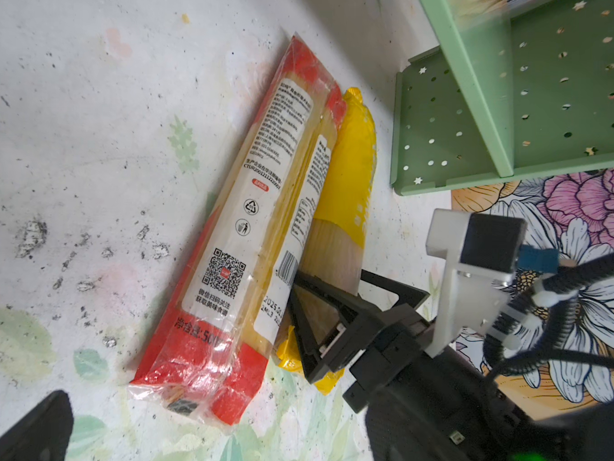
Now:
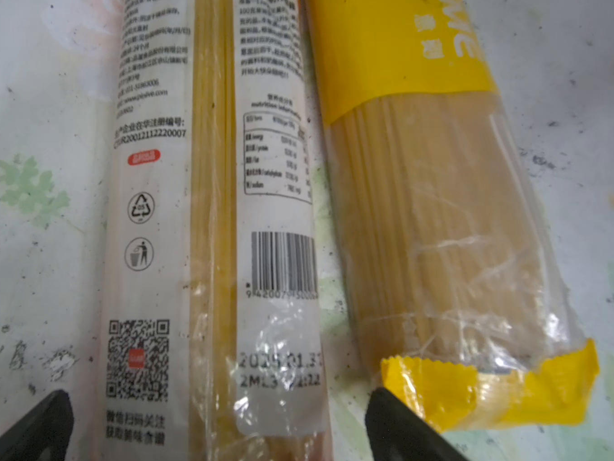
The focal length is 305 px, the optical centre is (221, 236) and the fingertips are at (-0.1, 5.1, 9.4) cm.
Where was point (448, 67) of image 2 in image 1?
[357, 231]
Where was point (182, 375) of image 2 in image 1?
[243, 291]
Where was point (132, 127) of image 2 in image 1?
[260, 166]
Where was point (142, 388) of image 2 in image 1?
[223, 287]
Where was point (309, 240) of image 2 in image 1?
[297, 264]
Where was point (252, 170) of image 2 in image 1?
[296, 225]
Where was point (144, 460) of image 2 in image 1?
[214, 318]
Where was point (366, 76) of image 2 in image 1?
[334, 212]
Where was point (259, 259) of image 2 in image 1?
[284, 263]
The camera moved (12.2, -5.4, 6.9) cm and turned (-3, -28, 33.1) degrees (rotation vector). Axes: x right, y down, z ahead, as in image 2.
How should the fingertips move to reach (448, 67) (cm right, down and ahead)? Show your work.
Match in image 1: (357, 231)
Lens distortion: small
With the camera's turn undone = (357, 231) rotated by (3, 28, -33.1) degrees = (554, 46)
Shift in x = 554 - 448 = 106 px
Pixels from centre = 554 - 221 = 333 px
Depth = (focal length × move right - pixels from centre × move ahead) / shift = (305 × 12.2 - 333 × 6.9) / 106 = (3721 - 2297.7) / 106 = 1423.3 / 106 = 13.4 cm
Right of the camera ≈ 10.0 cm
Down from the camera ≈ -6.9 cm
Offset = (right, down, depth) - fingertips = (10.0, -6.9, 13.4) - (-0.1, 5.1, 9.4) = (10.1, -12.0, 4.0) cm
Between the fingers? no
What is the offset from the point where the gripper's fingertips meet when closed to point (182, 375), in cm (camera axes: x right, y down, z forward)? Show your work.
Match in image 1: (243, 291)
Lens distortion: small
With the camera's turn undone = (243, 291) rotated by (3, 28, -33.1) degrees = (432, 211)
Shift in x = 432 - 182 = 250 px
Pixels from centre = 432 - 221 = 211 px
Depth = (focal length × move right - pixels from centre × move ahead) / shift = (305 × 12.2 - 211 × 6.9) / 250 = (3721 - 1455.9) / 250 = 2265.1 / 250 = 9.1 cm
Right of the camera ≈ -1.2 cm
Down from the camera ≈ 3.9 cm
Offset = (right, down, depth) - fingertips = (-1.2, 3.9, 9.1) - (-0.1, 5.1, 9.4) = (-1.1, -1.2, -0.3) cm
Between the fingers? maybe
